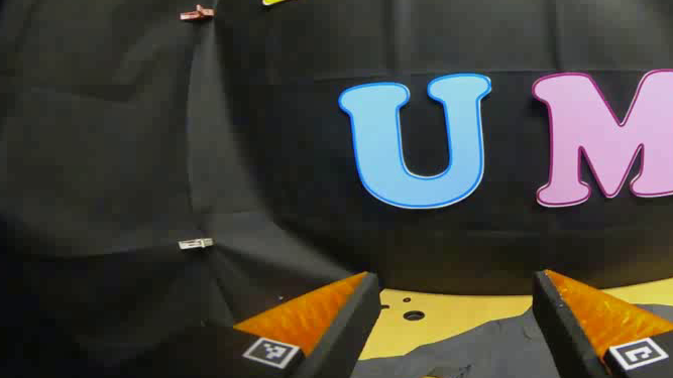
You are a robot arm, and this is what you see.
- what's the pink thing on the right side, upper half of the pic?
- a letter M cutout
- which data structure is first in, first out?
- a queue
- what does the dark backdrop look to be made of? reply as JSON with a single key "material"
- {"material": "fabric"}
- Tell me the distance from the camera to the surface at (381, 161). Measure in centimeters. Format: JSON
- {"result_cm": 71.8}
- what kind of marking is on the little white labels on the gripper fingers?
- black and white square fiducial-style markers
